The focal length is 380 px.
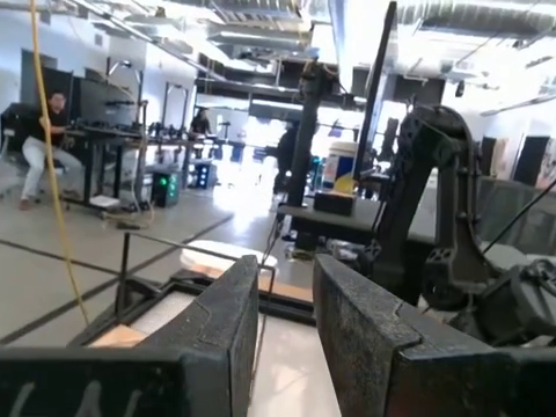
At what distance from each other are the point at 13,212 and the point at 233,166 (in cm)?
274.8

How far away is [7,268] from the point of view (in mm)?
2462

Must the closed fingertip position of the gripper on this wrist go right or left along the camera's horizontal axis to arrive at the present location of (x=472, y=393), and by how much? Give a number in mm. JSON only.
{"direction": "right", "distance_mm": 18}

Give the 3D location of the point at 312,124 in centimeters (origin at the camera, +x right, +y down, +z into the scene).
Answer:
(9.8, -24.6, 111.2)

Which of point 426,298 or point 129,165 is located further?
point 129,165

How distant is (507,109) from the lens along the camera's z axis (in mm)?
5112

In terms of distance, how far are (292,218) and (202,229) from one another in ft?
10.034

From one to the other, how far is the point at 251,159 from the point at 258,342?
188.38 inches

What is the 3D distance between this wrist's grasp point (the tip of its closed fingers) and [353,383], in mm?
39

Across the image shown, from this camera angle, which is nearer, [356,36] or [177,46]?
[356,36]

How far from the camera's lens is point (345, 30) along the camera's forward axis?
4196mm

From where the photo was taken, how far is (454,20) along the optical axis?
3959 mm

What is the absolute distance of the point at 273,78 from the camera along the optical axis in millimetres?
5534

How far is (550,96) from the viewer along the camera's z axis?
488.5cm

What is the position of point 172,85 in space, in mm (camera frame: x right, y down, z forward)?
(-1525, -1768, 5293)

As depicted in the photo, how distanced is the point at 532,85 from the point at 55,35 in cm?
643.8

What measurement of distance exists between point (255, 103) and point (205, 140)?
34.63 inches

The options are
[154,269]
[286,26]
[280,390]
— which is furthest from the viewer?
[286,26]

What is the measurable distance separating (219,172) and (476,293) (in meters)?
5.053

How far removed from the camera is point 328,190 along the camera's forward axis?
1175 millimetres

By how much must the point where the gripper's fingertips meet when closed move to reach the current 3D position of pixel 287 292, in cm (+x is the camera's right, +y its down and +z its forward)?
(1.7, 16.1, 70.2)

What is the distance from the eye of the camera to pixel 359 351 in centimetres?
7.3

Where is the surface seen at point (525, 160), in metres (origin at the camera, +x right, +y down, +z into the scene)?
(2.934, -0.572, 4.624)

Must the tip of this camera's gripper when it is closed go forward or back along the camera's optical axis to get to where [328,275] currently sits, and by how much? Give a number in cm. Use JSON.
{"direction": "back", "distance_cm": 1.9}

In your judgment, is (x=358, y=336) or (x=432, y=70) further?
(x=432, y=70)

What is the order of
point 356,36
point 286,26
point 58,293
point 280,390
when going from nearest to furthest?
point 280,390, point 58,293, point 356,36, point 286,26

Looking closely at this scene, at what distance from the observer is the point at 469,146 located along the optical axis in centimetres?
55.0
